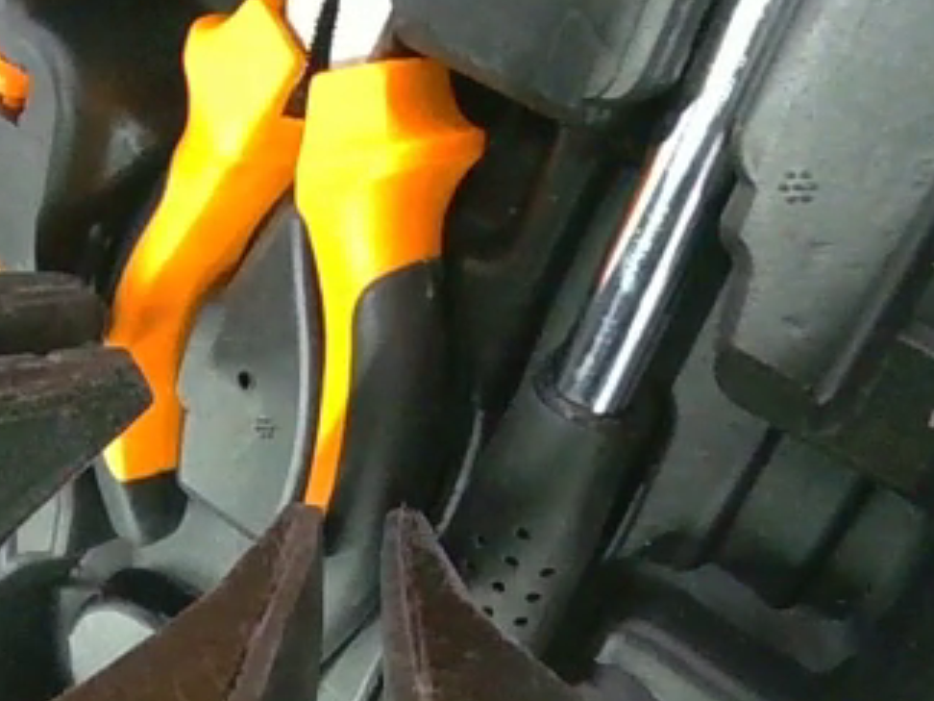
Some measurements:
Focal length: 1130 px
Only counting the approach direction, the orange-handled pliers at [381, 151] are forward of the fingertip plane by 0.023 m.
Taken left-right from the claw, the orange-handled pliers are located 0.004 m right.
